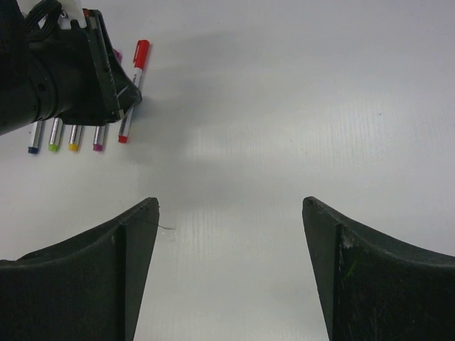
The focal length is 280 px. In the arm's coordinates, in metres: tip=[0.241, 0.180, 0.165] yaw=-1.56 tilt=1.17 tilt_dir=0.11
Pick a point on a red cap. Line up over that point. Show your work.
Red cap: at (143, 45)
Where the gripper would land: (264, 226)
Error right in the image ≈ -0.148 m
Error up in the image ≈ 0.232 m
Image right, in the arm's axes = (cos(yaw), sin(yaw)) = (cos(-1.56), sin(-1.56)) = (0.011, -1.000)
Image up, in the arm's axes = (-sin(yaw), cos(yaw)) = (1.000, 0.011)
Move = error right × image right + error up × image up = -0.148 × (0.011, -1.000) + 0.232 × (1.000, 0.011) = (0.230, 0.151) m
Goal = tip + move = (0.241, 0.180) + (0.230, 0.151) = (0.471, 0.331) m
Length of the move = √(0.230² + 0.151²) = 0.275 m
Lined up to begin with (within 0.02 m)? 0.275 ≥ 0.02, so no
